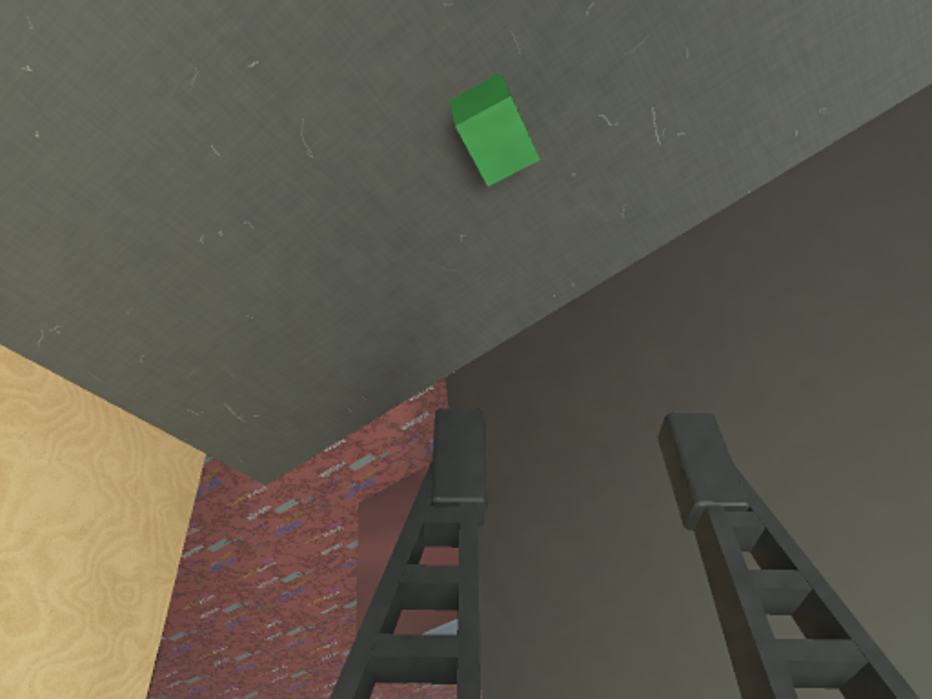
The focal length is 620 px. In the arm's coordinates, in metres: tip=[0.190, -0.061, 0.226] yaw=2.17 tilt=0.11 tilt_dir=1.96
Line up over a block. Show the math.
Block: pixel (494, 130)
Where the gripper would land: (454, 31)
Offset right in the picture ≈ 0.018 m
Offset up in the picture ≈ -0.040 m
Picture right, in the arm's axes = (cos(yaw), sin(yaw)) = (cos(2.17), sin(2.17)) = (-0.564, 0.826)
Picture up, in the arm's axes = (-sin(yaw), cos(yaw)) = (-0.826, -0.564)
Move = offset right × picture right + offset up × picture up = 0.018 × (-0.564, 0.826) + (-0.040) × (-0.826, -0.564) = (0.023, 0.037) m
Target = tip + move = (0.190, -0.061) + (0.023, 0.037) = (0.213, -0.024) m
Length of the move = √(0.023² + 0.037²) = 0.044 m
Already lined up (within 0.02 m)? 0.044 ≥ 0.02, so no
